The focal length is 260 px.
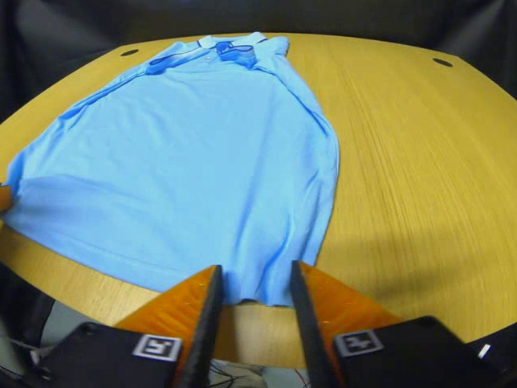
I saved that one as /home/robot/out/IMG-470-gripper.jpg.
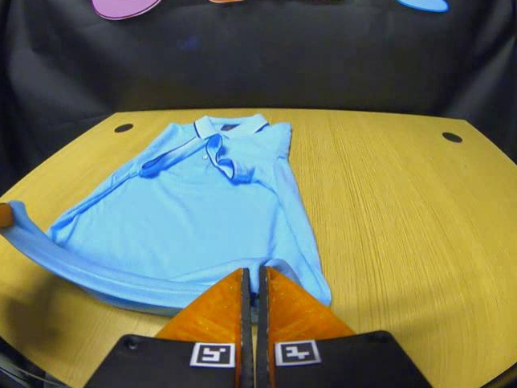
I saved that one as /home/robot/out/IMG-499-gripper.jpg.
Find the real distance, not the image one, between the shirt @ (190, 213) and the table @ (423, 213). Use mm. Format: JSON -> {"answer_mm": 323}
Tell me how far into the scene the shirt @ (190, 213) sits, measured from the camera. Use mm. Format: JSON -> {"answer_mm": 336}
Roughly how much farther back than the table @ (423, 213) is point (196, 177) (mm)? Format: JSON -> {"answer_mm": 92}
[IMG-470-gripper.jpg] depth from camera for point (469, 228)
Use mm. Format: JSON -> {"answer_mm": 163}
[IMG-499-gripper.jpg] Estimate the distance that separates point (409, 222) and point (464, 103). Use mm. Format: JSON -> {"answer_mm": 621}
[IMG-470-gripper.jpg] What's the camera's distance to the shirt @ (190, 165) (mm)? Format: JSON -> {"answer_mm": 230}
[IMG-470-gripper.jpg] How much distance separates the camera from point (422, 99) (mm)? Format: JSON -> {"answer_mm": 306}
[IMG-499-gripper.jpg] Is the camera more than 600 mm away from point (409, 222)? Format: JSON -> {"answer": false}
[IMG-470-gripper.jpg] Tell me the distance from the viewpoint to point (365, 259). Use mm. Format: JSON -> {"answer_mm": 160}
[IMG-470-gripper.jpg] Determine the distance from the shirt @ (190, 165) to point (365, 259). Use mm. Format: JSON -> {"answer_mm": 172}
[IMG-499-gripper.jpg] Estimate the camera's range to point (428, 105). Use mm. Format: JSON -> {"answer_mm": 585}
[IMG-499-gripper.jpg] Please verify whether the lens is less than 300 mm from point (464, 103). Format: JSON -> {"answer": false}
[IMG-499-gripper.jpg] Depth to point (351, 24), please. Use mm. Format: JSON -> {"answer_mm": 469}
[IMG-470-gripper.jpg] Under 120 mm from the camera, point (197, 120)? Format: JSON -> {"answer": false}
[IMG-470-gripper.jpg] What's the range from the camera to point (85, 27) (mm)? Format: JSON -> {"answer_mm": 516}
